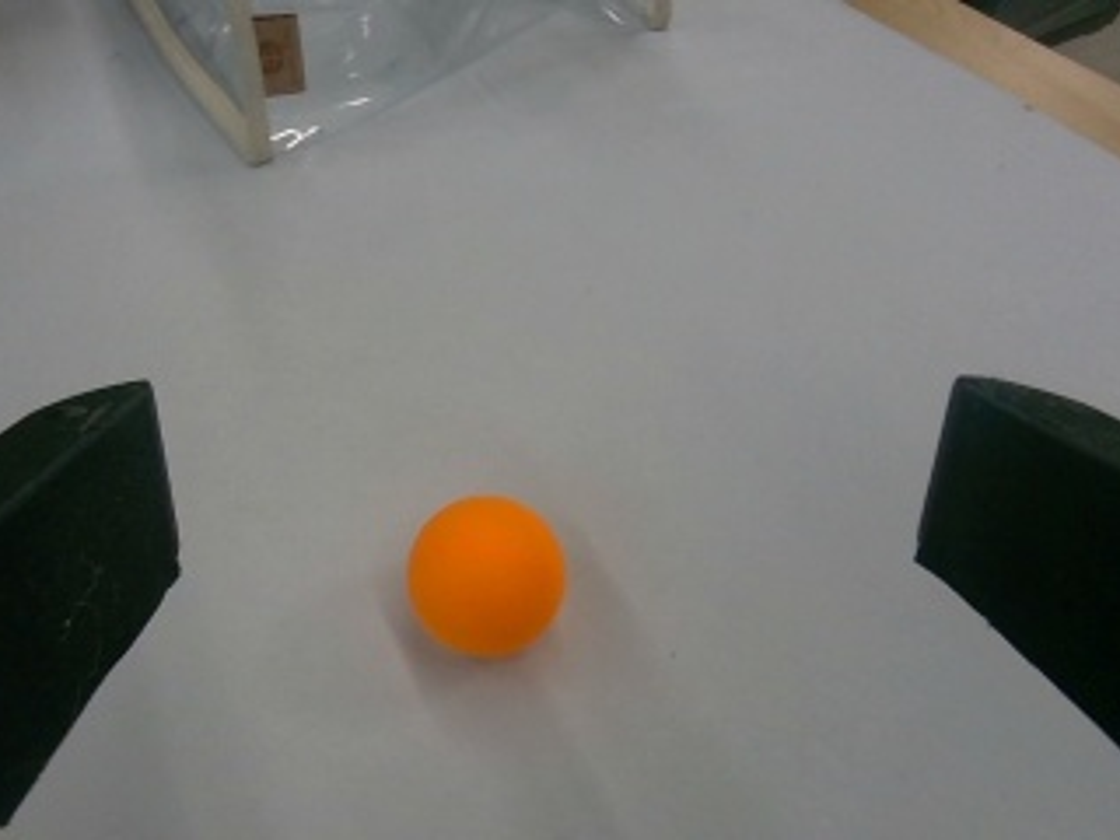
### If the orange ball stays put and the small brown tag seen at (278, 43) is nudged sideways toward it, is the small brown tag seen at (278, 43) nudged right or left? Format: JSON
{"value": "right"}

### Sweeping your eyes across this photo in one direction, from which side, left or right, should you start so that the small brown tag seen at (278, 43) is seen before the orange ball? Format: JSON
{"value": "left"}

### If a robot cleared objects in order of distance from the camera, farthest first, would the orange ball be cleared before the small brown tag seen at (278, 43)? Format: JSON
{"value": "no"}

### Would a student be correct in claiming the camera is closer to the small brown tag seen at (278, 43) than to the orange ball? Format: JSON
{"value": "no"}

### Once the picture is rotated 180 degrees, which would have the smaller top-origin y pixel value, the orange ball or the small brown tag seen at (278, 43)? Format: JSON
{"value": "the orange ball"}

